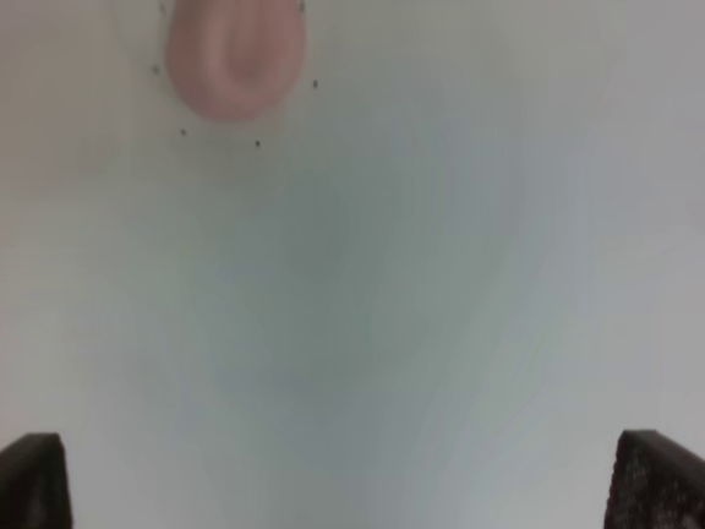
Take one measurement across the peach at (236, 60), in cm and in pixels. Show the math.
Physical span ≈ 6.5 cm
Edge pixels: (165, 60), (302, 60)
Apparent span = 302 − 165 = 137 px
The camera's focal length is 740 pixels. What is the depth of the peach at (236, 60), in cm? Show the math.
Distance from the camera = focal length × physical span ÷ apparent span = 740 × 6.5 ÷ 137 = 35.1 cm
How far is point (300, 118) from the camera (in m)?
0.361
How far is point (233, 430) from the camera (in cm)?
34.9
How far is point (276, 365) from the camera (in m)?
0.351
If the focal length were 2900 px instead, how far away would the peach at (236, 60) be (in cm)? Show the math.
Distance from the camera = focal length × physical span ÷ apparent span = 2900 × 6.5 ÷ 137 = 137.6 cm
